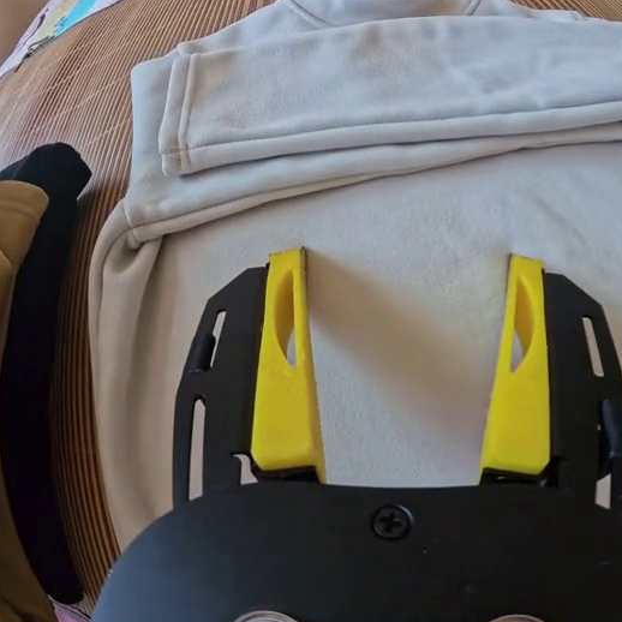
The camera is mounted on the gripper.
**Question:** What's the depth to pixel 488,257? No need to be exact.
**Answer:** 18 centimetres

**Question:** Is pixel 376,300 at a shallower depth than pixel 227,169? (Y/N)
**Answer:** Y

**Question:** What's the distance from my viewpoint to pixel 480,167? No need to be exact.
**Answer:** 20 centimetres

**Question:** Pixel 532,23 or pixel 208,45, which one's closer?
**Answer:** pixel 532,23

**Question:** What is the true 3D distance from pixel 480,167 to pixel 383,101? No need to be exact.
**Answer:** 9 centimetres

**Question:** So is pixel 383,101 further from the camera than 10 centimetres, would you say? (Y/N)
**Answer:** Y

